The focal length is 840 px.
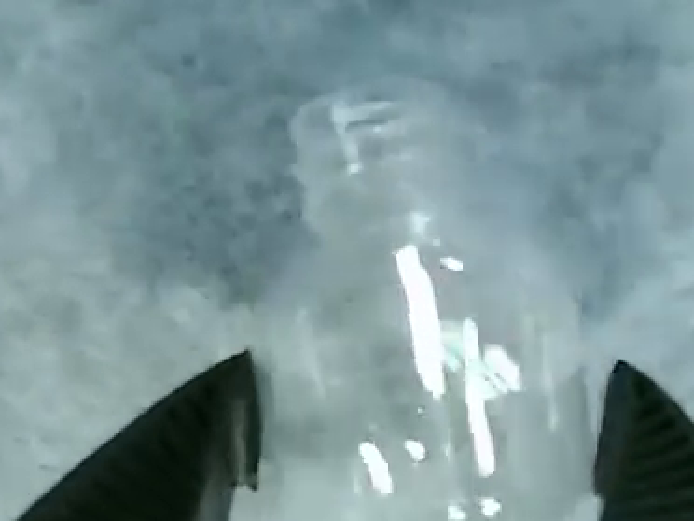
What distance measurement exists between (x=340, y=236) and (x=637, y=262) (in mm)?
46

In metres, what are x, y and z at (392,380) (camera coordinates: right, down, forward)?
(0.007, 0.019, 0.136)

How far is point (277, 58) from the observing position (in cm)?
11.3

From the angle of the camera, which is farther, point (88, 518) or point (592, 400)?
point (592, 400)

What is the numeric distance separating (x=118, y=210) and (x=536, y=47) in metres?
0.064

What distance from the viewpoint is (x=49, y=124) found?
11.6cm

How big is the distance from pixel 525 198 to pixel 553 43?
0.076 feet

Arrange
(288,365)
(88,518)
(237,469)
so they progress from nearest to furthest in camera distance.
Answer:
1. (88,518)
2. (237,469)
3. (288,365)

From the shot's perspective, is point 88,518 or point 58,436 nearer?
point 88,518

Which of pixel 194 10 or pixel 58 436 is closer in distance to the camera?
pixel 194 10

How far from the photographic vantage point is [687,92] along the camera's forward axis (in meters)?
0.118

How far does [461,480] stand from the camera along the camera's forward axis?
0.138m

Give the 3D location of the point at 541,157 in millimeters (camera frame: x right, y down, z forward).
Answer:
(28, -15, 122)

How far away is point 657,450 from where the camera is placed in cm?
10.2

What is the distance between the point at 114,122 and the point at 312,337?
0.148 feet

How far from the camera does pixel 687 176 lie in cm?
12.4

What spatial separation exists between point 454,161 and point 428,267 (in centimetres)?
1.8

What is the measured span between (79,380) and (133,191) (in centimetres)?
3.5

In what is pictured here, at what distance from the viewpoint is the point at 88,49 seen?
0.364 feet

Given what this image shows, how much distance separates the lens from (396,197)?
0.124 meters

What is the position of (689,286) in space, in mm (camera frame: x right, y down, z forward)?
(54, 4, 133)

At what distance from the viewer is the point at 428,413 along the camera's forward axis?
0.134 meters

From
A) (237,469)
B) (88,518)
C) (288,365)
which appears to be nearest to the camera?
(88,518)
